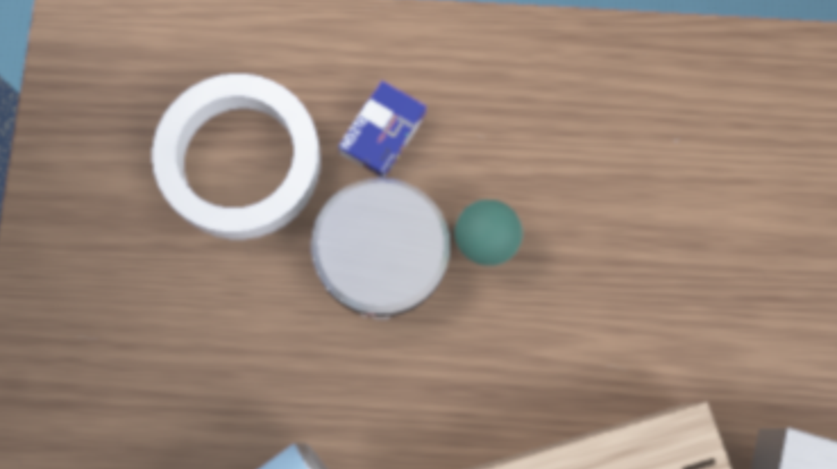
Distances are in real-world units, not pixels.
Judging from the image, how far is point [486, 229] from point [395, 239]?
5.6 cm
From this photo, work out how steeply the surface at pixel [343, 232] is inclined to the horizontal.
0 deg
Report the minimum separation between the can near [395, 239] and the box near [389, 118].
0.7 cm
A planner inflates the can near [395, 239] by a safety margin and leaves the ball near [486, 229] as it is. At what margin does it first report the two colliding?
0.5 cm
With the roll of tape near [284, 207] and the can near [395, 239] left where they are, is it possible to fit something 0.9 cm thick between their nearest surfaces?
yes
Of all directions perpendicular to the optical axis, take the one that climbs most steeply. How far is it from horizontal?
12 deg
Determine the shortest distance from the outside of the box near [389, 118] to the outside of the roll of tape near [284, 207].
1.3 cm
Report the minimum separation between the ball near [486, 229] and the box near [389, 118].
5.6 cm
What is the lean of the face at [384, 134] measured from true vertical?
90 deg
